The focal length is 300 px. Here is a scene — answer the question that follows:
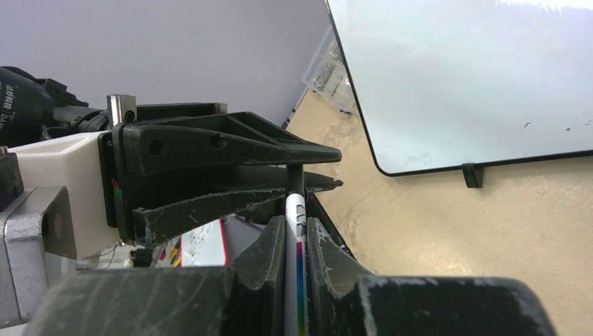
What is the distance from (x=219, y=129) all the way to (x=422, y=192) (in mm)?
324

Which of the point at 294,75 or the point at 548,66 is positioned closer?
the point at 548,66

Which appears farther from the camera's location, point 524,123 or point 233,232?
point 233,232

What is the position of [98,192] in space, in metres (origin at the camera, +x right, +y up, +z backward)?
(-0.097, -0.009, -0.143)

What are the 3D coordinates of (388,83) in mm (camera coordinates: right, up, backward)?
(113, 116, -398)

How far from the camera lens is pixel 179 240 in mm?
1331

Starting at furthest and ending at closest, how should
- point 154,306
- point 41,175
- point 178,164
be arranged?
point 178,164 → point 41,175 → point 154,306

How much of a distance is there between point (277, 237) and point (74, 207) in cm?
9.1

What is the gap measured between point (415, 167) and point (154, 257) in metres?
1.558

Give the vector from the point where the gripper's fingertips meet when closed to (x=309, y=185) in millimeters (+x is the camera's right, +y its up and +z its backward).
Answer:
(7, 17, -48)

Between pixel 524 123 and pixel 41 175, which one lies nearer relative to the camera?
pixel 41 175

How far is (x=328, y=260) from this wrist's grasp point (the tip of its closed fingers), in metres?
0.060

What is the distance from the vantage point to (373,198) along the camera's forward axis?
49.2 centimetres

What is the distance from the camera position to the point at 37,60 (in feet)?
1.831

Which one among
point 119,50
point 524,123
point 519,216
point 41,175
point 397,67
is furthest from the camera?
point 119,50

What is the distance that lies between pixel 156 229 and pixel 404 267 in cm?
35.6

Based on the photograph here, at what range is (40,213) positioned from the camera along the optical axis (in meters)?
0.102

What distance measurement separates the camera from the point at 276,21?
26.37 inches

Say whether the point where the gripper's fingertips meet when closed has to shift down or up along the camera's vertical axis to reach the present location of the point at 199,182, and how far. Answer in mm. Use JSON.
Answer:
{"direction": "up", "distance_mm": 20}

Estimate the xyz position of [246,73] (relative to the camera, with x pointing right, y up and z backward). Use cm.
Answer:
(-13.1, 23.3, -71.4)

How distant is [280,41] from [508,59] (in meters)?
0.514

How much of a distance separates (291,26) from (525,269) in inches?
24.67

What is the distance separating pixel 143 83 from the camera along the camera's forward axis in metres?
0.647

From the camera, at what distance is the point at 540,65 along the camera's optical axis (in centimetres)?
27.4

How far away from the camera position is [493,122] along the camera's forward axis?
31.8cm

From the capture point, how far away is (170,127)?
0.146 metres

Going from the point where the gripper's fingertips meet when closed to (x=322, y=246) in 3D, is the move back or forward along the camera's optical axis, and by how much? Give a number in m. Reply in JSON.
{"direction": "back", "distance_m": 0.047}
